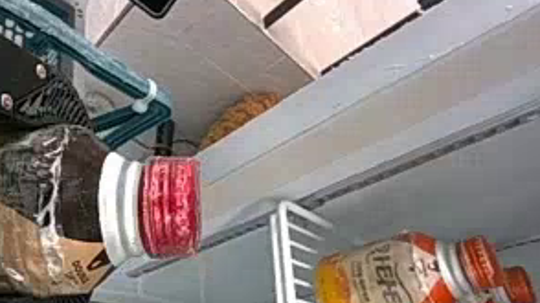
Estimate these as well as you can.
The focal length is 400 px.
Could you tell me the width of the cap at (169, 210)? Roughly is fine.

2 centimeters or so.

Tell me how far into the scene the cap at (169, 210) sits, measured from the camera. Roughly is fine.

It's 15 centimeters away.

